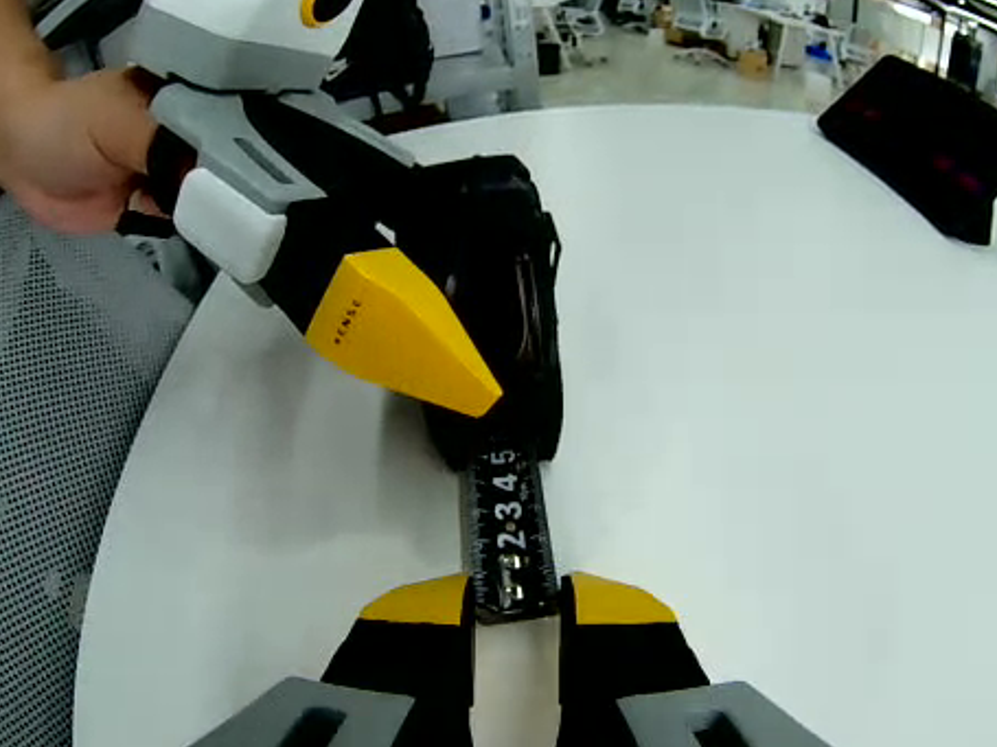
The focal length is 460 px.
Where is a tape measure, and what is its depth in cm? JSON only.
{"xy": [505, 511], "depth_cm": 12.5}
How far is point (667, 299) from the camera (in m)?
0.213
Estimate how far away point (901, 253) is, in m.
0.232
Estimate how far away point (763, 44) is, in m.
3.322
